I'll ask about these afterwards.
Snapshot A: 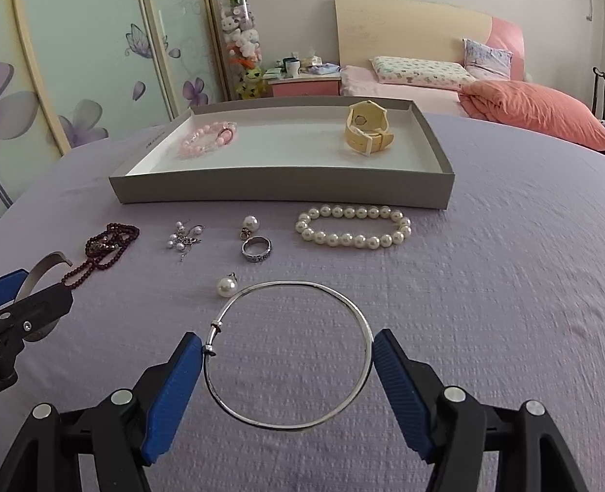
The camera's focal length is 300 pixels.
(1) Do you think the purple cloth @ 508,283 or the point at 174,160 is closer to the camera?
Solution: the purple cloth @ 508,283
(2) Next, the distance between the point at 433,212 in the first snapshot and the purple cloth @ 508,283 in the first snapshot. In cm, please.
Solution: roughly 8.8 cm
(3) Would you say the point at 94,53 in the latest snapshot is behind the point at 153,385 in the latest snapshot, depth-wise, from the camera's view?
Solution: yes
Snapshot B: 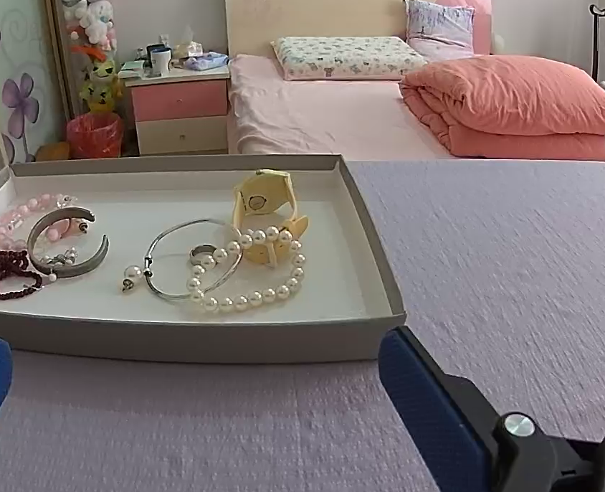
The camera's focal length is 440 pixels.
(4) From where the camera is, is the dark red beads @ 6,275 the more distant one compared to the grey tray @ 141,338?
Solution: yes
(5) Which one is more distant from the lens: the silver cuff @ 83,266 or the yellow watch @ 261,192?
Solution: the yellow watch
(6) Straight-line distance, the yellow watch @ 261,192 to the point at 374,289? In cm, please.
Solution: roughly 12.8 cm
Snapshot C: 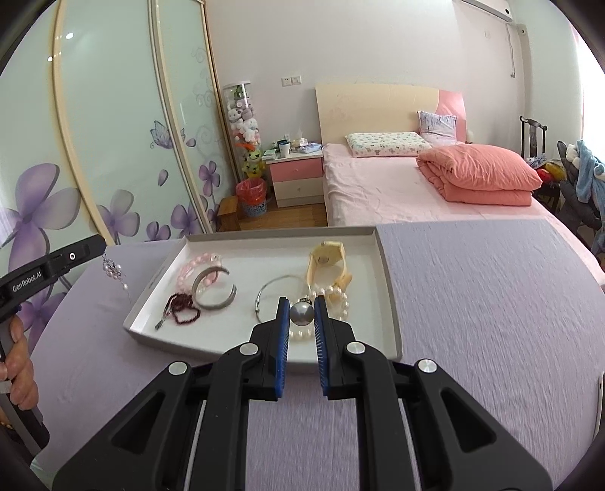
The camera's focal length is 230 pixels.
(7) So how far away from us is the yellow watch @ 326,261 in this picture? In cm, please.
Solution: roughly 31.5 cm
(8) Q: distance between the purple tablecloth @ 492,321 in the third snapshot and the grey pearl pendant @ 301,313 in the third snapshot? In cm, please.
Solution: roughly 24.9 cm
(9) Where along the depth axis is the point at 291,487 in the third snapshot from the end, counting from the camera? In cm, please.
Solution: roughly 10.4 cm
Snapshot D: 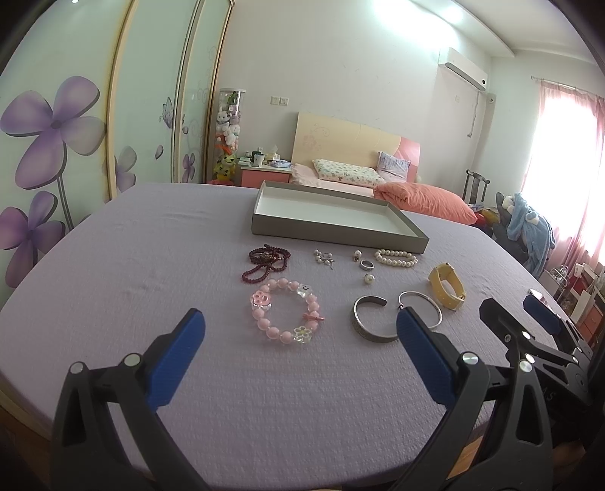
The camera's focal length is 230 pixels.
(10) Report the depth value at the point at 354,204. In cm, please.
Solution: roughly 56.4 cm
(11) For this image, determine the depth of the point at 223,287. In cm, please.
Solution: roughly 25.4 cm
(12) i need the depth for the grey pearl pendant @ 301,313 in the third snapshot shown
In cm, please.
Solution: roughly 11.9 cm
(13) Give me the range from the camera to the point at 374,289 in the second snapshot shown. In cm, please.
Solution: roughly 28.5 cm
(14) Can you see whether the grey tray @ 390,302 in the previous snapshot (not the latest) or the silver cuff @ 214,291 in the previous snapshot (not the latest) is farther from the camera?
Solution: the silver cuff
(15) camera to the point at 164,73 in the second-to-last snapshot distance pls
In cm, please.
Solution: roughly 94.4 cm
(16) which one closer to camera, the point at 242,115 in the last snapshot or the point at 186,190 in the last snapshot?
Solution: the point at 186,190 in the last snapshot
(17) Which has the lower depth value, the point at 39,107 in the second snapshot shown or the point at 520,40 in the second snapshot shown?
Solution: the point at 39,107 in the second snapshot shown
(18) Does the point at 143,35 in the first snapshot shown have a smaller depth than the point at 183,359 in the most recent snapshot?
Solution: no
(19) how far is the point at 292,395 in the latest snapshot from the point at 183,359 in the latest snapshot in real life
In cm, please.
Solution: roughly 11.5 cm
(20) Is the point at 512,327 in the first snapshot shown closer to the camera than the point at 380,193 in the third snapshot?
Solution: yes
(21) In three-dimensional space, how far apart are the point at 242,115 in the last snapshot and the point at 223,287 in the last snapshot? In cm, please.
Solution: roughly 227.9 cm
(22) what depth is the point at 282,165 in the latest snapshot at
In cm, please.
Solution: roughly 210.0 cm
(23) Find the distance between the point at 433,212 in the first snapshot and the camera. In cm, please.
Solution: roughly 23.3 cm
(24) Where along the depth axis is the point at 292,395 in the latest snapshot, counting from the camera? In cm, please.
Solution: roughly 15.8 cm
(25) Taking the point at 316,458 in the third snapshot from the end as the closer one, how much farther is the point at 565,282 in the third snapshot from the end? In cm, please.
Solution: roughly 11.5 cm
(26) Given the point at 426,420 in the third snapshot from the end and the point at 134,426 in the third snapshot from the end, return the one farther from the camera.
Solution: the point at 134,426 in the third snapshot from the end
